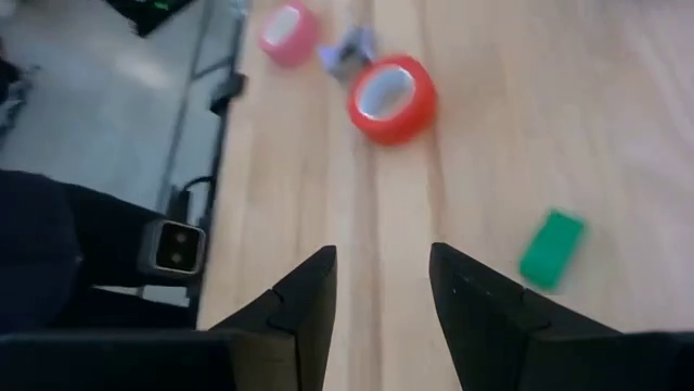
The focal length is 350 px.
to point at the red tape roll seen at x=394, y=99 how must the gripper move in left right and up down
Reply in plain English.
Translate 22 millimetres right and 33 millimetres up.
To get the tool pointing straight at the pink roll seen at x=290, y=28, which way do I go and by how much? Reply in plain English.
The move is 68 millimetres left and 90 millimetres up.
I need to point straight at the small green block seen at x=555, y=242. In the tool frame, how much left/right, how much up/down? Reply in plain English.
To line the gripper up with the small green block seen at x=555, y=242 in its own frame, it should move 88 millimetres right and 23 millimetres down.
